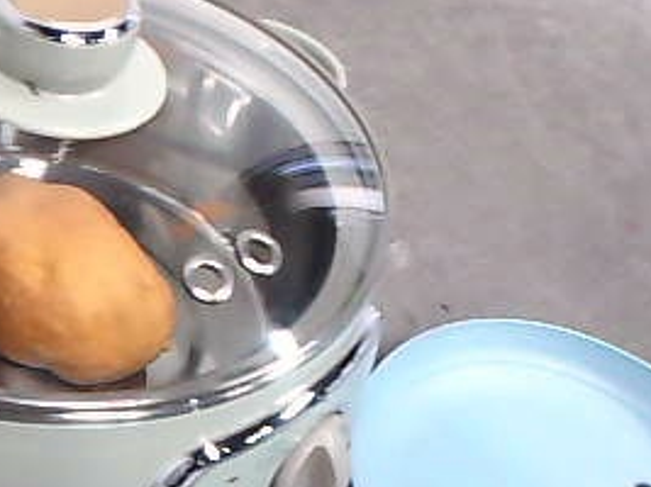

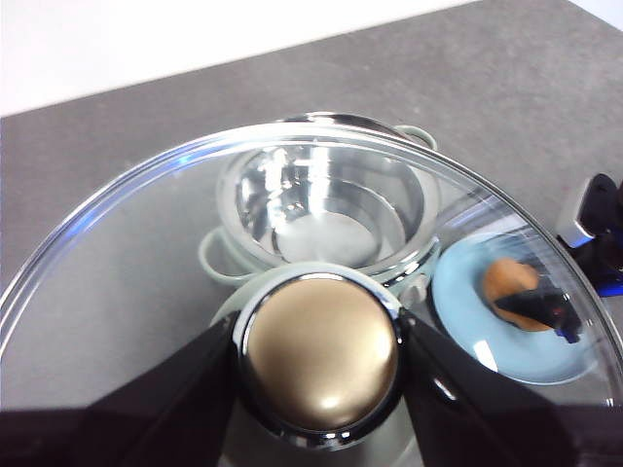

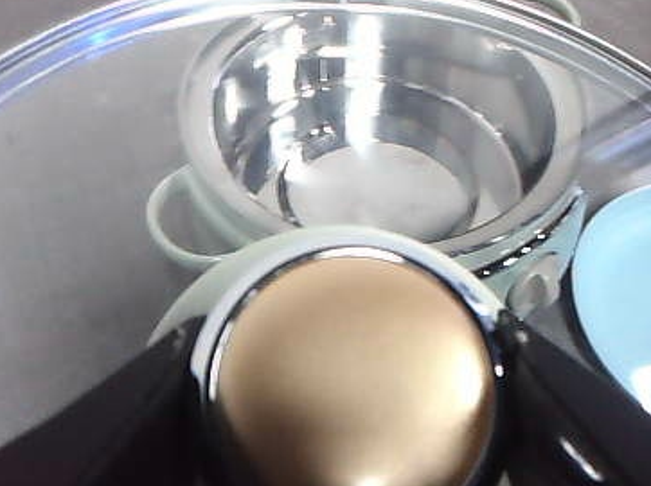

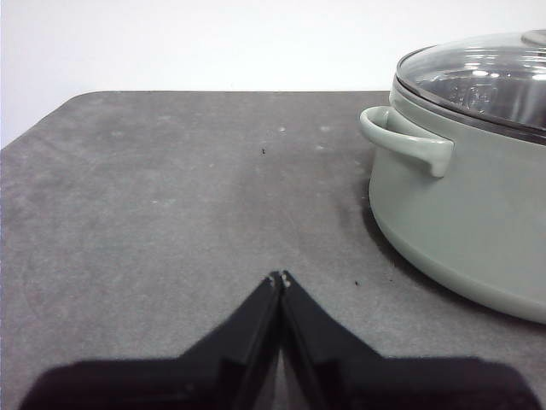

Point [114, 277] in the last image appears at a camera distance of 307 mm.
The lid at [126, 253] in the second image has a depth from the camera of 569 mm.
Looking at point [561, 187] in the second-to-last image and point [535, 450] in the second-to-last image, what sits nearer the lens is point [535, 450] in the second-to-last image.
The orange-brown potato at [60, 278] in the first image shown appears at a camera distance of 373 mm.
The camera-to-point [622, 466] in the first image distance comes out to 512 mm.
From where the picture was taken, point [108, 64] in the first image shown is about 341 mm away.
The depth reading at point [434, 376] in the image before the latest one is 106 mm.
